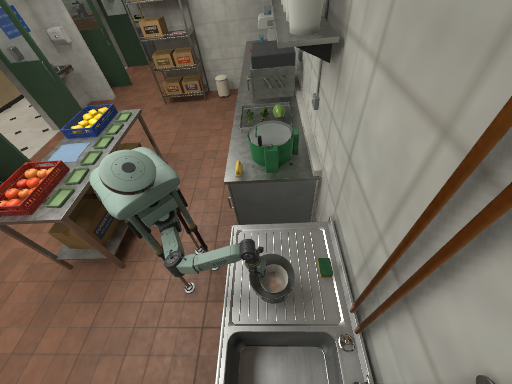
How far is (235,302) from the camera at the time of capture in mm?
1140

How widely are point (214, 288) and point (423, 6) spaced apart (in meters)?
2.184

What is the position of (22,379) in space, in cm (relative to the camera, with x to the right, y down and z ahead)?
(-181.5, 145.7, 175.2)

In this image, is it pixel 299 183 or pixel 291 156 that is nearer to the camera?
pixel 299 183

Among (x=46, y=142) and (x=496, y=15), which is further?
(x=46, y=142)

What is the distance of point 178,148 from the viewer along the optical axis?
3.625 m

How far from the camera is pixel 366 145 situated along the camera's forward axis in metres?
0.844

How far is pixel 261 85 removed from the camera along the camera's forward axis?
243.0 centimetres

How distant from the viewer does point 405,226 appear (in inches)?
24.21

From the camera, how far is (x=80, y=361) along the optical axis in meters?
1.796

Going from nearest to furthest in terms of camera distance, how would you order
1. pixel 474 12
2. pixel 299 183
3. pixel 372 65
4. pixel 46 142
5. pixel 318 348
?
pixel 474 12, pixel 372 65, pixel 318 348, pixel 299 183, pixel 46 142

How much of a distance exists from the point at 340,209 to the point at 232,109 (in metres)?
3.636

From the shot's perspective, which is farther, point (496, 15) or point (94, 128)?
point (94, 128)

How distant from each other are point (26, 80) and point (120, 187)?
4468 millimetres

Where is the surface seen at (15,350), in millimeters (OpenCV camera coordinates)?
(-2019, 1331, 1892)

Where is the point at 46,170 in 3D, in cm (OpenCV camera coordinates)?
(-179.4, -18.4, 193.1)

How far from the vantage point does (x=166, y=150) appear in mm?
3619

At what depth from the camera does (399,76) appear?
0.609 m

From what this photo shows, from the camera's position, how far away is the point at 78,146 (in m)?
2.247

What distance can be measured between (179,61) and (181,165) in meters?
2.218

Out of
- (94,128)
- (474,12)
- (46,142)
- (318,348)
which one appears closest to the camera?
(474,12)

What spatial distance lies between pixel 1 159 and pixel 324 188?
14.073ft

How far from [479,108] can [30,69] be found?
535.3 centimetres
